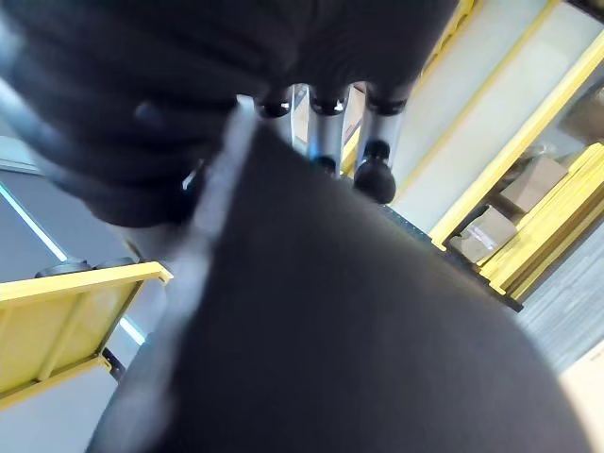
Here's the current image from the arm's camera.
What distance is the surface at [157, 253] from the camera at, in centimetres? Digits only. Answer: 9.4
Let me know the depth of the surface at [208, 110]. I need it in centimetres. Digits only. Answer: 6.9
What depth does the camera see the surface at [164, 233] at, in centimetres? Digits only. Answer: 8.8
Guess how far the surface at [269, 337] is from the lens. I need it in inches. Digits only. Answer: 2.8
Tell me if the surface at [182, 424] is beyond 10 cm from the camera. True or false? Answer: false
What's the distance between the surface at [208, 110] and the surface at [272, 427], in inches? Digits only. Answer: 2.8
